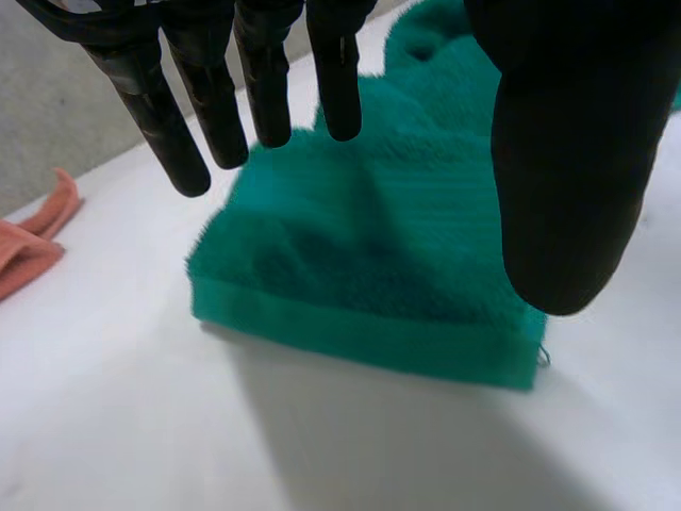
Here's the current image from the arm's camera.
**Question:** How far into the scene is the point at <563, 474>, counting from the camera? Round it. Answer in a sentence.
**Answer:** The scene depth at the point at <563, 474> is 0.12 m.

**Question:** Could you estimate how far the point at <590, 435> is from the camera? Round it. Answer in a sentence.
**Answer:** From the viewpoint of this photo, the point at <590, 435> is 0.12 m away.

**Question:** What's the range from the camera to the point at <543, 477>? Round it. Answer in a sentence.
**Answer:** The z-distance from the camera to the point at <543, 477> is 0.12 m.

**Question:** I need to know which of the point at <319, 457> and the point at <119, 378> is farther from the camera. Answer in a sentence.
**Answer:** Between the point at <319, 457> and the point at <119, 378>, the one lying at greater depth is the point at <119, 378>.

**Question:** Tell me the distance between the camera and the point at <116, 478>. Round it. Answer in a sentence.
**Answer:** The depth of the point at <116, 478> is 0.16 m.

